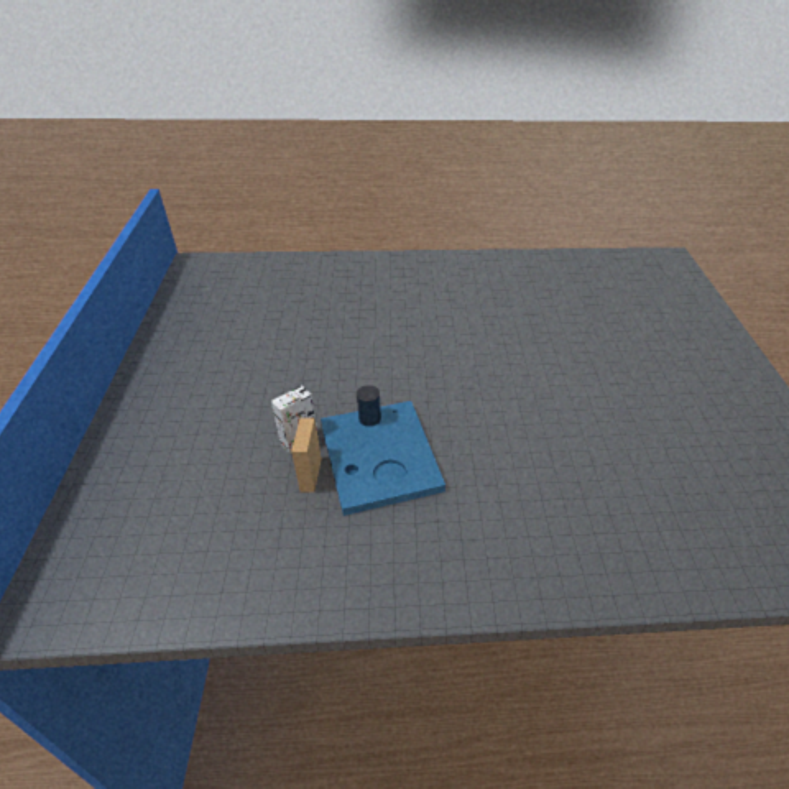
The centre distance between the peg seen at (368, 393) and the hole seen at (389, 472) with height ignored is 12.9 centimetres.
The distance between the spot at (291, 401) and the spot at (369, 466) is 16.2 centimetres.
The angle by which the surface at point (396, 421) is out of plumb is 90 deg.
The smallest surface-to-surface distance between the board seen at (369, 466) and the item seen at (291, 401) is 1.0 centimetres.
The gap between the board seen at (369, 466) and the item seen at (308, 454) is 1.3 centimetres.
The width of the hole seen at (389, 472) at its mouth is 5.4 centimetres.
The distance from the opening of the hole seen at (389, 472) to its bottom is 0.9 centimetres.
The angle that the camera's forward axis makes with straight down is 47 deg.
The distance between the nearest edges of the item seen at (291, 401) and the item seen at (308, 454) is 2.8 centimetres.
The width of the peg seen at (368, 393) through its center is 4.0 centimetres.
